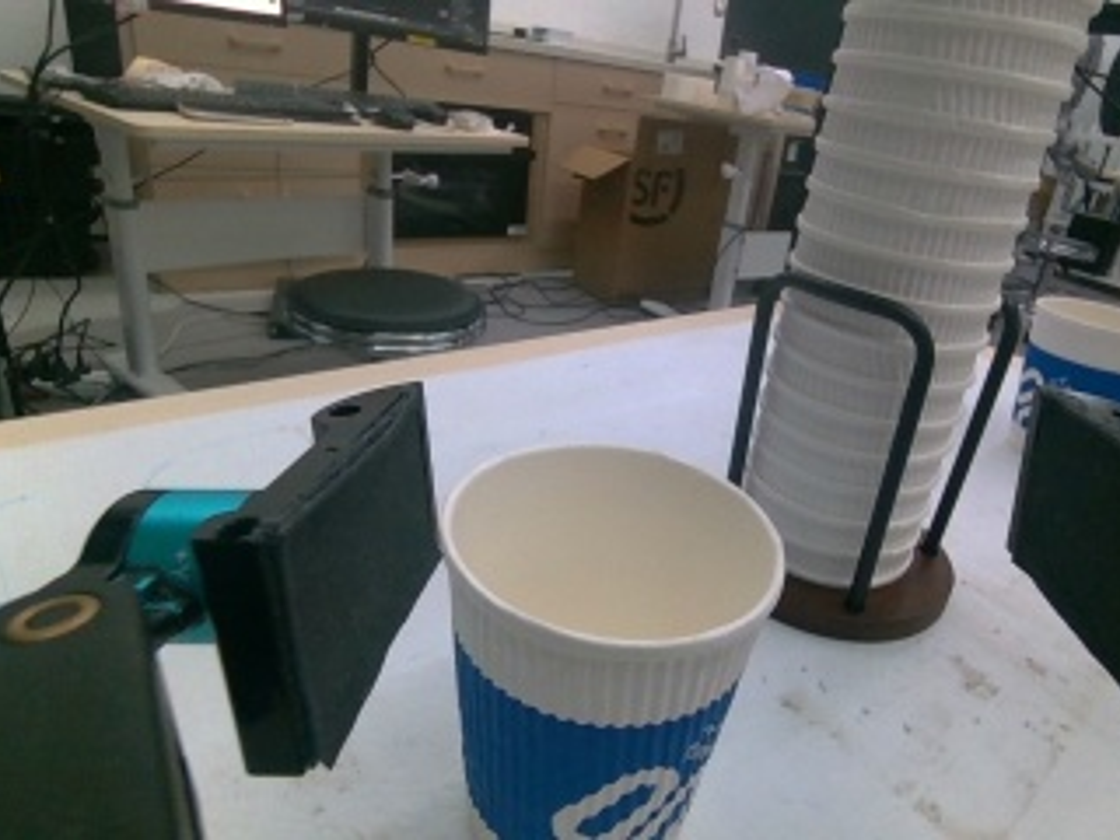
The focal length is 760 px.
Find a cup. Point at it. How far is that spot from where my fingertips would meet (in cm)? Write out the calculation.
Where the fingertips would meet: pixel (719, 469), depth ≈ 11.4 cm
Cup: pixel (614, 554), depth ≈ 20.6 cm
Forward = object depth − fingertip depth = 20.6 − 11.4 = 9.2 cm
Right of the fingertips ≈ -2.1 cm
Down from the fingertips ≈ 2.9 cm
Straight-line distance = √(forward² + right² + down²) = √(9.2² + (-2.1)² + 2.9²) = 9.9 cm
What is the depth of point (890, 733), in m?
0.249
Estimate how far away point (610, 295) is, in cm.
280.0
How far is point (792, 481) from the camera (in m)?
0.291
